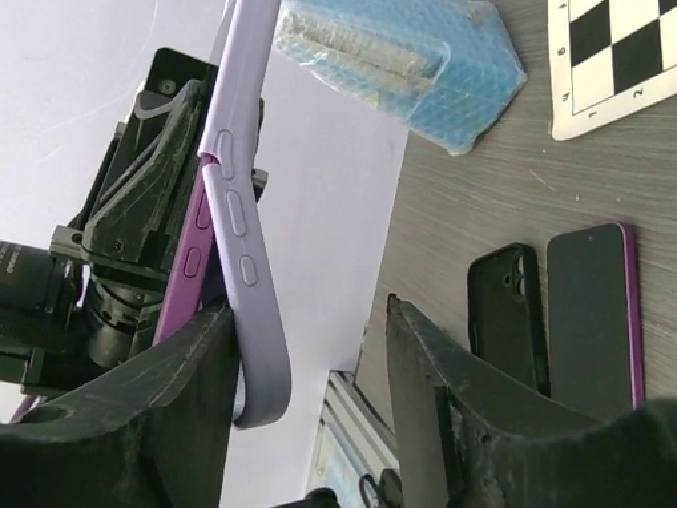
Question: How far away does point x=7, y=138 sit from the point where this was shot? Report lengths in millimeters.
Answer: Close to 608 millimeters.

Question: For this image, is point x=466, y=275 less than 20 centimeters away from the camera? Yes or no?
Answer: no

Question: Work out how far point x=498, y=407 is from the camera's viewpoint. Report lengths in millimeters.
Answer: Roughly 79 millimeters from the viewpoint.

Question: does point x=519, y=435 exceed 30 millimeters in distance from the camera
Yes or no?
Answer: yes

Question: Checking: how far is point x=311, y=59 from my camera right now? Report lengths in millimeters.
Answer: Its depth is about 463 millimeters.

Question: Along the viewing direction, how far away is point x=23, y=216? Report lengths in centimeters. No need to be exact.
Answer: 63 centimeters, roughly.

